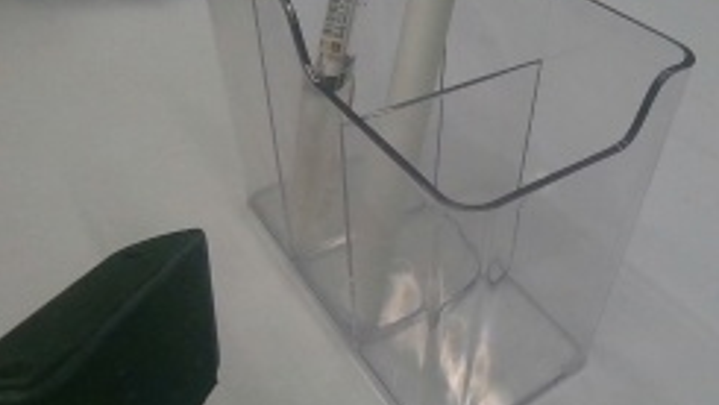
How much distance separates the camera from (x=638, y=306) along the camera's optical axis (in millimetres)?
202

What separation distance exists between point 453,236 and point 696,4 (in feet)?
1.190

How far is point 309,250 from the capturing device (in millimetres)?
194

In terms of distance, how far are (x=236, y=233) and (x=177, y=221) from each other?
0.074 ft

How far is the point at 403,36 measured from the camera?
17.4 centimetres

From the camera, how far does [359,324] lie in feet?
0.574

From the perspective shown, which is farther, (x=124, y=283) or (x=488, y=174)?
(x=488, y=174)

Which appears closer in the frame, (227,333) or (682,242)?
(227,333)

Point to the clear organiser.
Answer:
[456, 157]

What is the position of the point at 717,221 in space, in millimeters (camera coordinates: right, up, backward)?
(139, -7, -233)

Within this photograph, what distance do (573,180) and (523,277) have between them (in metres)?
0.024

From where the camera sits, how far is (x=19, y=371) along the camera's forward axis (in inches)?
2.35

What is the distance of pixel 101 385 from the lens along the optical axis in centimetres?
6.6

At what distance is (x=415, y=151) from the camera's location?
15.5 centimetres

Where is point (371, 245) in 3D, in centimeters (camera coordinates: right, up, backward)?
(0.3, -1.0, -14.6)

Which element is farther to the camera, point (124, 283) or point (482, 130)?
point (482, 130)

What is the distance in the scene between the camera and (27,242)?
23.1cm

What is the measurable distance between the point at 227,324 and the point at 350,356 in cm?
4.0
